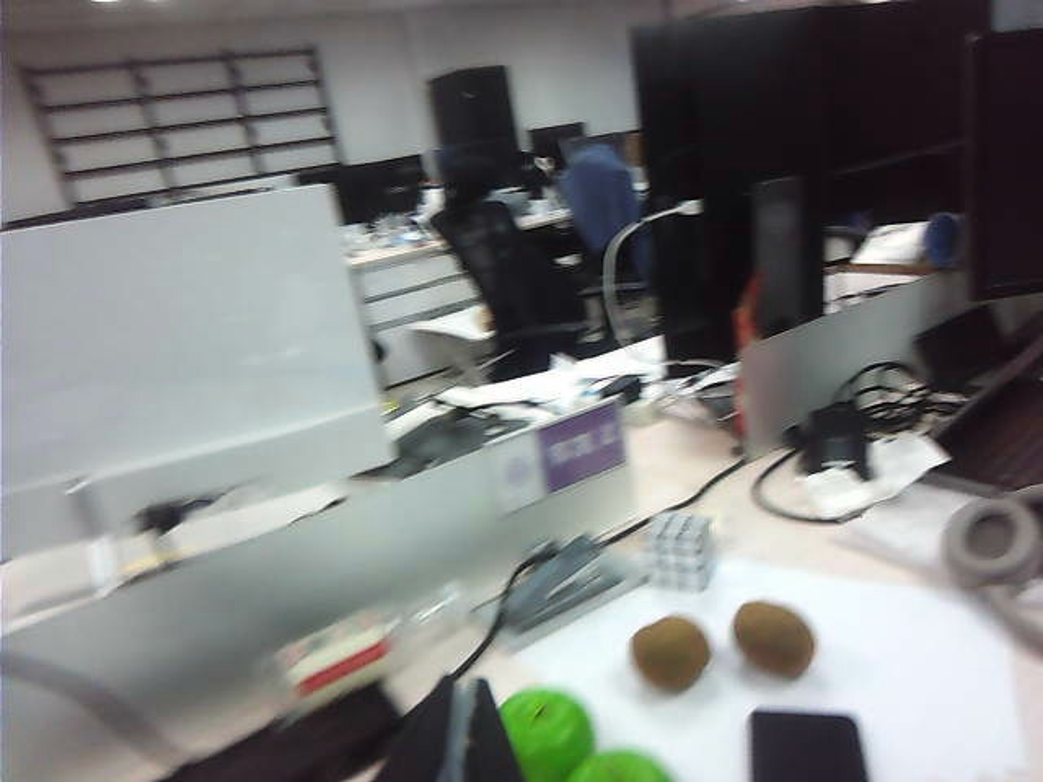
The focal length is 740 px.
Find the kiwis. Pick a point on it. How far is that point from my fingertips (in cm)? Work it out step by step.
Where the fingertips would meet: pixel (463, 689), depth ≈ 9.5 cm
Kiwis: pixel (670, 650), depth ≈ 60.9 cm
Forward = object depth - fingertip depth = 60.9 - 9.5 = 51.4 cm
Right of the fingertips ≈ 12.0 cm
Down from the fingertips ≈ 17.4 cm
Straight-line distance = √(forward² + right² + down²) = √(51.4² + 12.0² + 17.4²) = 55.6 cm
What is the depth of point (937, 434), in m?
0.841
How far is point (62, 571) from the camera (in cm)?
76.9
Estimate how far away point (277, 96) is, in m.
5.287
